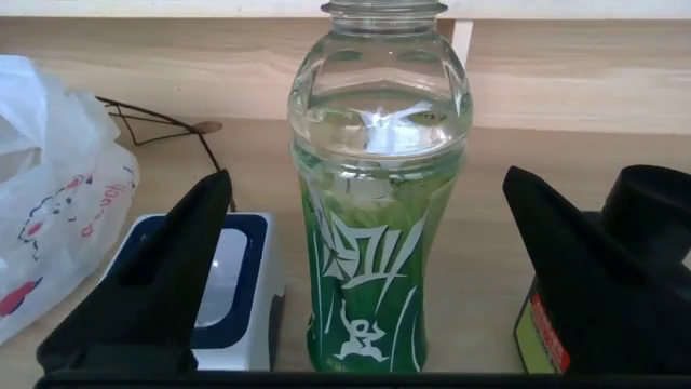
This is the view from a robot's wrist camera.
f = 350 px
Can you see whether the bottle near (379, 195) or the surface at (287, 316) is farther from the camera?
My answer is the surface at (287, 316).
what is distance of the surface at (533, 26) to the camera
Approximately 17 inches.
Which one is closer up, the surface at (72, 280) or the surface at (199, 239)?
The surface at (199, 239) is the nearer one.
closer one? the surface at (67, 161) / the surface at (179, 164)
The surface at (67, 161) is closer.
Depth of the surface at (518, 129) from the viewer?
Somewhere near 20 inches.
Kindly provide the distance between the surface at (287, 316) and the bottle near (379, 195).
7 inches or so.
